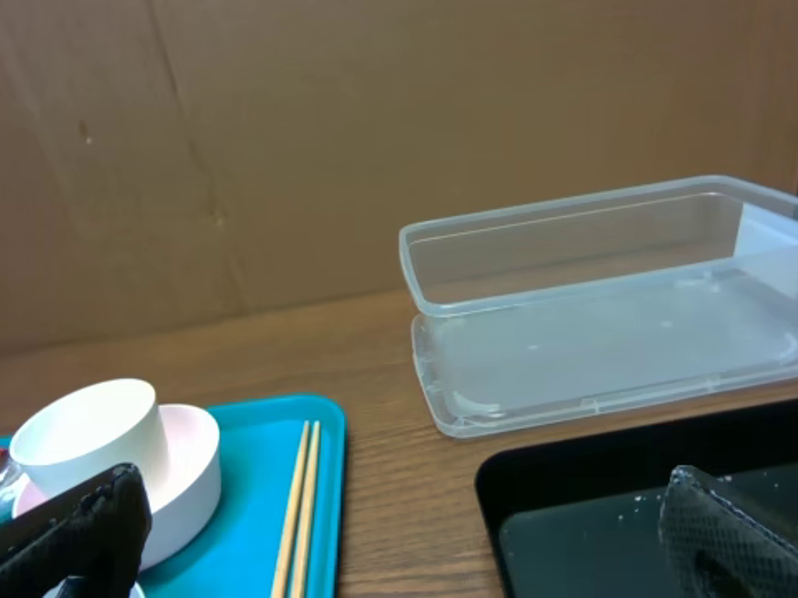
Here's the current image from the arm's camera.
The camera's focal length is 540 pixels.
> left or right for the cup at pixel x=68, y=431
left
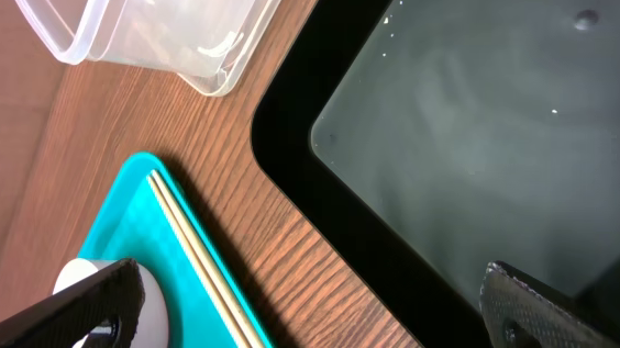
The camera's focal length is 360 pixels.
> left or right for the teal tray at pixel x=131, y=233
left
